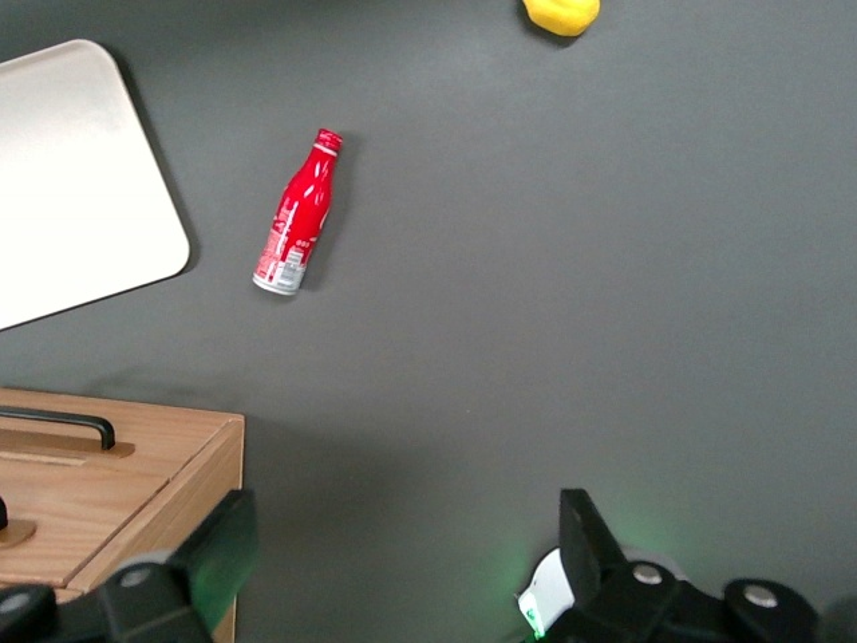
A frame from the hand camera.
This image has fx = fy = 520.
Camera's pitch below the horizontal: 78°
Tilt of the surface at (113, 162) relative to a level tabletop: 1°
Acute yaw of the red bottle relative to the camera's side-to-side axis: 67°
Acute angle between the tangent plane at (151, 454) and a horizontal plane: 88°
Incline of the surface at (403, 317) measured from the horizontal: 0°
